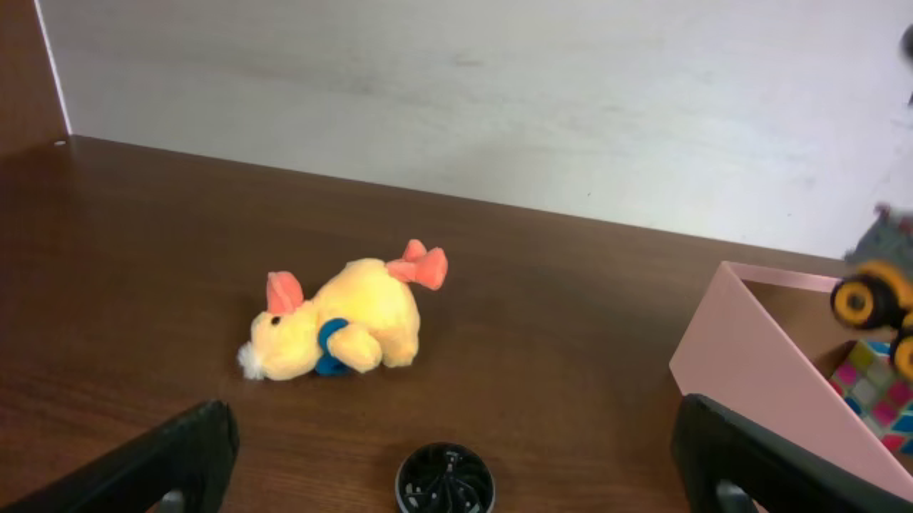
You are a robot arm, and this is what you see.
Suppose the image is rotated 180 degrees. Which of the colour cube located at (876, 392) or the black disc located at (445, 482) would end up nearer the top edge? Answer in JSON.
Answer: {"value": "the black disc"}
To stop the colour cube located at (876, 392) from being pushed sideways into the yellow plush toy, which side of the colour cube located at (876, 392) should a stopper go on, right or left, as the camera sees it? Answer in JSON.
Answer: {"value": "left"}
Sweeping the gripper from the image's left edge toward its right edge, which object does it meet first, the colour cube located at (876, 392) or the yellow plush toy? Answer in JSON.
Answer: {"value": "the yellow plush toy"}
